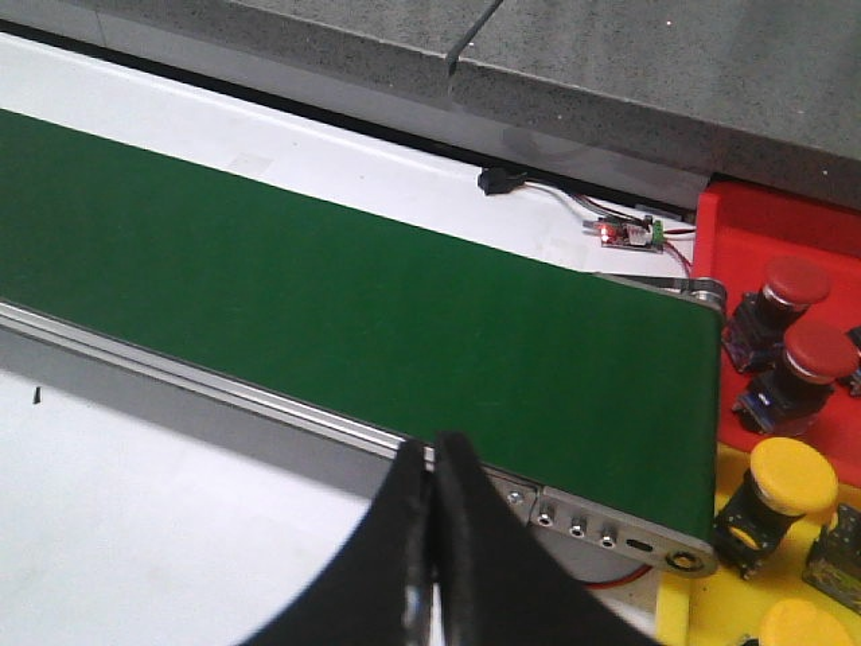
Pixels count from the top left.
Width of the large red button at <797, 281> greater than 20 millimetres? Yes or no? yes
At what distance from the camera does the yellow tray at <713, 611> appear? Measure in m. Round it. Roughly 0.33 metres from the viewpoint.
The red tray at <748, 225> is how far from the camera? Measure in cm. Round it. The red tray at <748, 225> sits about 53 centimetres away.
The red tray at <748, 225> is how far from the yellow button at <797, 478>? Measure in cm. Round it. My estimate is 28 centimetres.
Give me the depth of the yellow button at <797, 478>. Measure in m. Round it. About 0.30 metres.
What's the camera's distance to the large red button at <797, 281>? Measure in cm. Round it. Somewhere near 39 centimetres.
